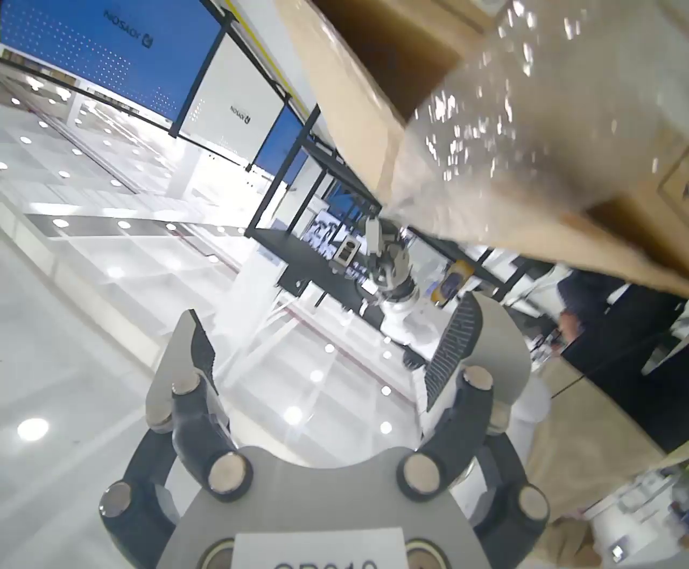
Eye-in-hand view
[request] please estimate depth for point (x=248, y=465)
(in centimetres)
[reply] Roughly 5.5 centimetres.
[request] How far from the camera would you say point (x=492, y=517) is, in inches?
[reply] Looks like 2.4 inches.
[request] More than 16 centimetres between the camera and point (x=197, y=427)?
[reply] No.
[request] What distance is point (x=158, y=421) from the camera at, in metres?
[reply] About 0.074 metres.
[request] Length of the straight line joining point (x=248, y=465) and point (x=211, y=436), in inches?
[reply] They're about 0.6 inches apart.
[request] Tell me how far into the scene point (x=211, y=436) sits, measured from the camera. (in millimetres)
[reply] Depth: 64 millimetres.
